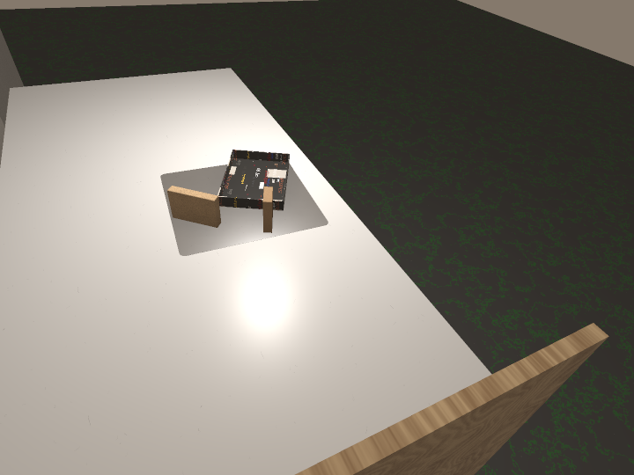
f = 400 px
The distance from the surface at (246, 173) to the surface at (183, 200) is 216 mm.
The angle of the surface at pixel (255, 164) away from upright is 89 deg.
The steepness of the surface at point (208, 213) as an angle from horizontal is 90 deg.
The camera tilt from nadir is 48 deg.
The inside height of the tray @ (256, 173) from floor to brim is 24 mm.
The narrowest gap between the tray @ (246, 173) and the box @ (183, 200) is 49 mm.
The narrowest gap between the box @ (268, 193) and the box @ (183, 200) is 88 mm.
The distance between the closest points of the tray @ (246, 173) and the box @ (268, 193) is 25 mm.
